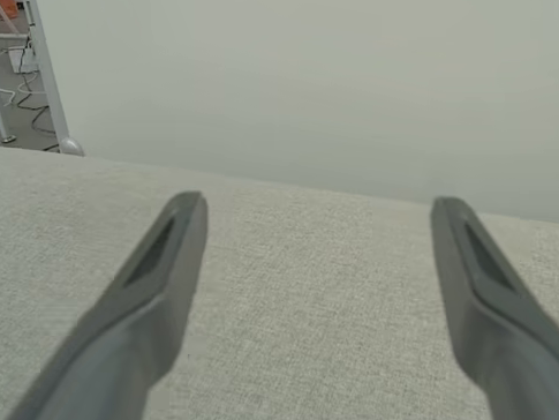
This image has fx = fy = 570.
Need depth of the spot at pixel (520, 215) from the camera. (in mm)
Answer: 628
Could you check if the spot at pixel (522, 134) is closer to the camera than 800 millimeters?
Answer: Yes
Farther one, the spot at pixel (512, 323) or the spot at pixel (553, 12)?
Answer: spot at pixel (553, 12)
I'd like to know how much farther the spot at pixel (470, 122) is than the spot at pixel (410, 340) from where the camera is. (in mm)
Answer: 296
How far away from the viewer does the spot at pixel (46, 274) sit? (in mm)
Answer: 374
Tell me the distance between the spot at pixel (520, 215) and the spot at pixel (512, 323). (in mm)
Answer: 597
How long would a straight line from the spot at pixel (46, 274) to the spot at pixel (470, 122) be? (in mm)
Answer: 445
